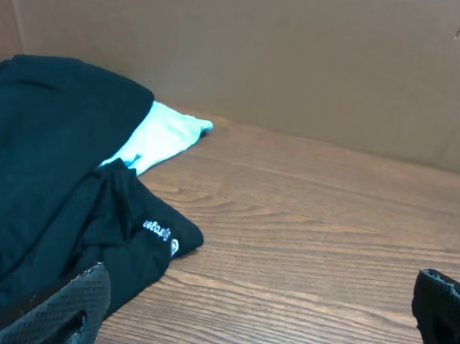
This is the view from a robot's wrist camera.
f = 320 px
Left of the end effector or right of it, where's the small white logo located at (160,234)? Looks like left.
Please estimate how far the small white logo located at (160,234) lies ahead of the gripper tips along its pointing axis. Approx. 16.6 cm.
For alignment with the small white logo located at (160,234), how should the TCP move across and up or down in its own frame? The gripper should go 9.5 cm to the left and 11.3 cm down.
